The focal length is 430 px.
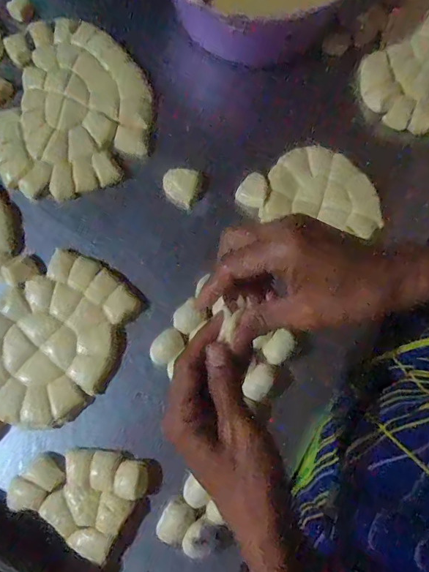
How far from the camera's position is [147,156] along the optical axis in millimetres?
571

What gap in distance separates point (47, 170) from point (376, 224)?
41.9 centimetres

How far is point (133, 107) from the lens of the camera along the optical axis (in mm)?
574

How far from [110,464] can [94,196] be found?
1.075 ft

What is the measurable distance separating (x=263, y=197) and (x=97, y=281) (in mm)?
230

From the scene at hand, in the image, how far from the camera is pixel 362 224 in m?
0.531

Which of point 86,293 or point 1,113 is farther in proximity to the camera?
point 1,113

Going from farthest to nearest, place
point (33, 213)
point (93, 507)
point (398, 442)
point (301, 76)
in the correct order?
point (301, 76)
point (33, 213)
point (93, 507)
point (398, 442)

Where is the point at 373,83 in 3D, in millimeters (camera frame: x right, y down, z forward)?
(210, -268, 581)

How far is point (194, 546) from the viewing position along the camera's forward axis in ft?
1.399

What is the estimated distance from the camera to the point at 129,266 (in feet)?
1.747

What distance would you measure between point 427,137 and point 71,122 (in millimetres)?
474

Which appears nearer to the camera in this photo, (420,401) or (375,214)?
(420,401)

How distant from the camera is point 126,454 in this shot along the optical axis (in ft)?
1.532

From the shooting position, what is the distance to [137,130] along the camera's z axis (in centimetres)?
57.1

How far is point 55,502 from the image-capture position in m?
0.445

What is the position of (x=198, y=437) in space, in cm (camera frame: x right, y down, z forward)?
(-1.1, 10.2, 28.3)

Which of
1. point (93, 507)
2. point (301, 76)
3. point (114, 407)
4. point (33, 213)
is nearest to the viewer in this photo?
point (93, 507)

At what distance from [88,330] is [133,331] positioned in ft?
0.174

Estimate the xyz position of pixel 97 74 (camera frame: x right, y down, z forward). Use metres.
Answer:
(-0.158, -0.283, 0.580)

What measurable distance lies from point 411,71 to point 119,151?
1.328 feet

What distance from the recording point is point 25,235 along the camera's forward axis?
534 millimetres
